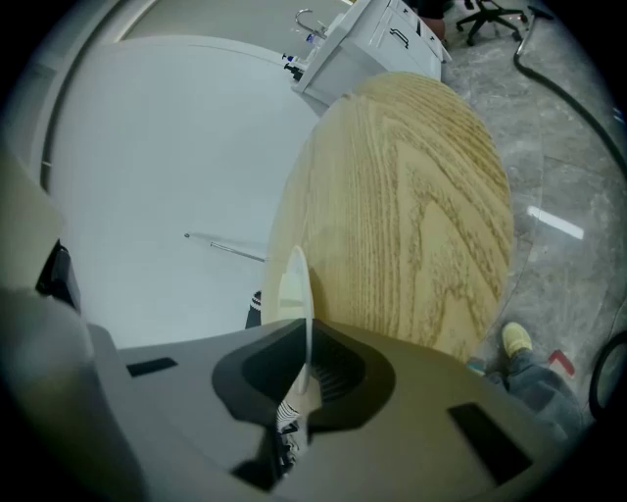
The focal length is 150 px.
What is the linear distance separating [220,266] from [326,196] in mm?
931

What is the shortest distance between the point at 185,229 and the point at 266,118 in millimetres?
786

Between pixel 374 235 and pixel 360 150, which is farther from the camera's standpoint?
pixel 360 150

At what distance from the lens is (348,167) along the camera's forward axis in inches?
5.92

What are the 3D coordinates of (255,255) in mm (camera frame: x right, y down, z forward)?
(-373, 44, 921)

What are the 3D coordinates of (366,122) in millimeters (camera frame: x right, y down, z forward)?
(60, -140, 129)

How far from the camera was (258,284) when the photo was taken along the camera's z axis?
3.312ft

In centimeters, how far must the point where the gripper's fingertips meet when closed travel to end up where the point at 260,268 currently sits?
93.5

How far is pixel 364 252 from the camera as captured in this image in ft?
0.359

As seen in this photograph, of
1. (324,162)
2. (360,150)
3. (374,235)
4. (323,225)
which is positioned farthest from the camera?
(324,162)

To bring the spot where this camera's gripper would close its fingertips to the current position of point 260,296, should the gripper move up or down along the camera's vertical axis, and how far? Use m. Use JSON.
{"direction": "down", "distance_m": 0.298}

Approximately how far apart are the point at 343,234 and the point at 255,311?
109.4cm

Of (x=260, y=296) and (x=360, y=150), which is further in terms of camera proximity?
(x=260, y=296)

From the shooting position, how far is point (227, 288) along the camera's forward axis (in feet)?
3.063

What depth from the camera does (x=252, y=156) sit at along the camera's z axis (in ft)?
2.304

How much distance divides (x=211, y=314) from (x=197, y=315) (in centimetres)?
11.4

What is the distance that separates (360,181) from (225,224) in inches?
33.96

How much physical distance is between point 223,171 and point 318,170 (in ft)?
2.373

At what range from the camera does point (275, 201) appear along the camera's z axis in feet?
2.771

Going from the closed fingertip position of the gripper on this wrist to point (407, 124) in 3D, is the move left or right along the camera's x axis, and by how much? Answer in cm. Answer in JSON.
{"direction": "right", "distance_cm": 8.0}

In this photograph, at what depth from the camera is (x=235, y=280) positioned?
36.85 inches

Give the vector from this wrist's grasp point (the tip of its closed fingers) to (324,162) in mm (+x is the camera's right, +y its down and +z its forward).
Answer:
(26, -191, 110)

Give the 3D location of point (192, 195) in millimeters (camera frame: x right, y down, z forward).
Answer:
(-662, -292, 658)

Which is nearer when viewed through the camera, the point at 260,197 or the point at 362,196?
the point at 362,196

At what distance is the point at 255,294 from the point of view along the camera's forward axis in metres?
1.019

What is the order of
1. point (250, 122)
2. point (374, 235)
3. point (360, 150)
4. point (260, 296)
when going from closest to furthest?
point (374, 235) < point (360, 150) < point (250, 122) < point (260, 296)

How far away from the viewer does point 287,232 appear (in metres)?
0.319
